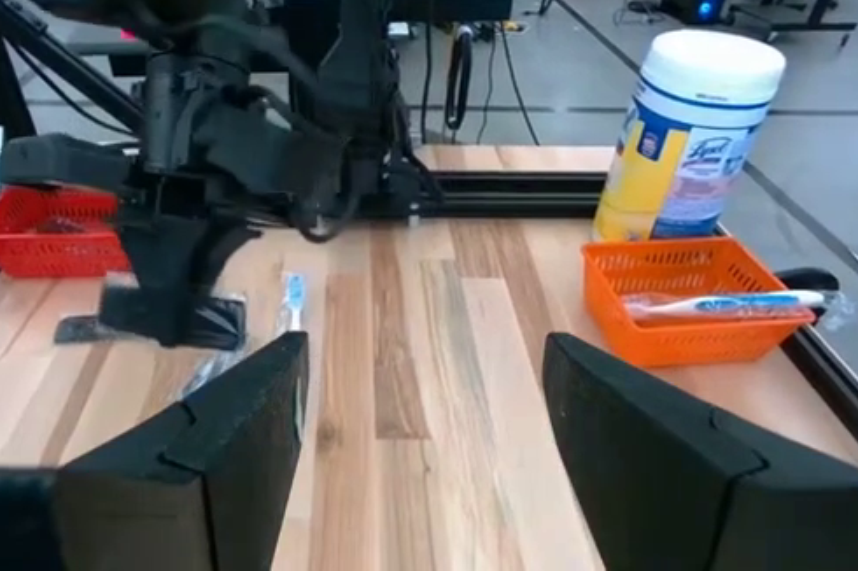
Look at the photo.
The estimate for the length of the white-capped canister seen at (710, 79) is 0.186 m.
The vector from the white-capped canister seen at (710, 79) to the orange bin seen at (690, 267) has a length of 0.174 m.
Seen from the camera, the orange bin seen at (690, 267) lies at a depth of 0.536 m.
